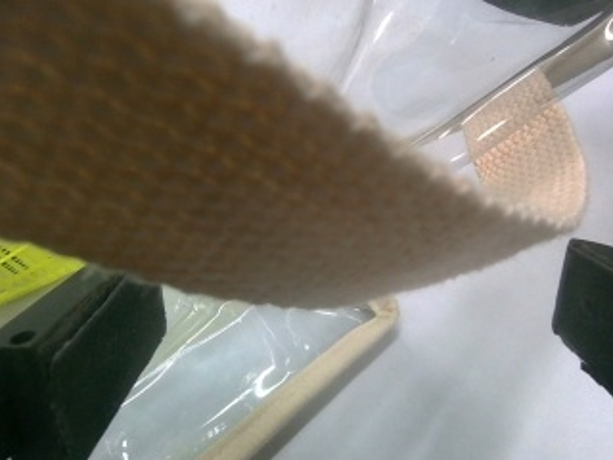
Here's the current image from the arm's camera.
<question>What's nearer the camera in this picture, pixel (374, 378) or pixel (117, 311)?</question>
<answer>pixel (117, 311)</answer>
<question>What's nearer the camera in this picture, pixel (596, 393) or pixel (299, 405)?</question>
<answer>pixel (299, 405)</answer>
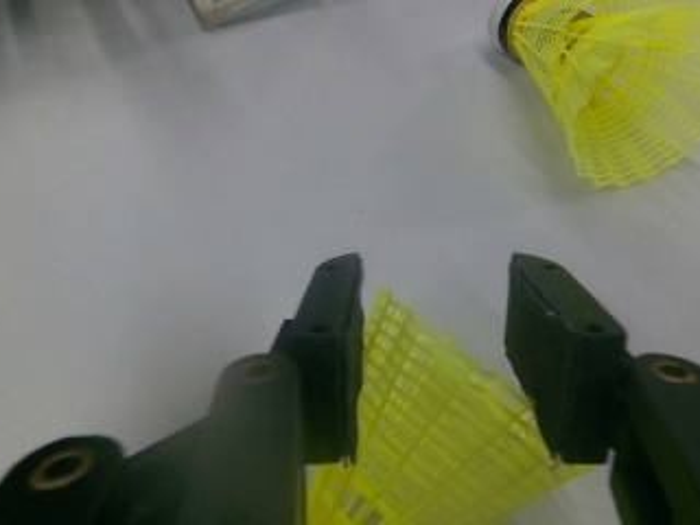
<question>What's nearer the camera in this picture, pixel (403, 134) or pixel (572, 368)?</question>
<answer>pixel (572, 368)</answer>
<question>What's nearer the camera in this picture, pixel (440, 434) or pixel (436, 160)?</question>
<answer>pixel (440, 434)</answer>
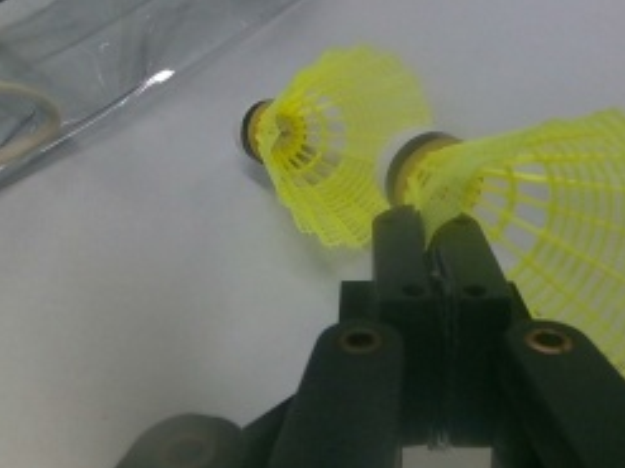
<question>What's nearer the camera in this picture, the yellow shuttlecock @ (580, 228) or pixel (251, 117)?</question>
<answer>the yellow shuttlecock @ (580, 228)</answer>
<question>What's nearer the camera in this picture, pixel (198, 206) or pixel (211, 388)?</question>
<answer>pixel (211, 388)</answer>
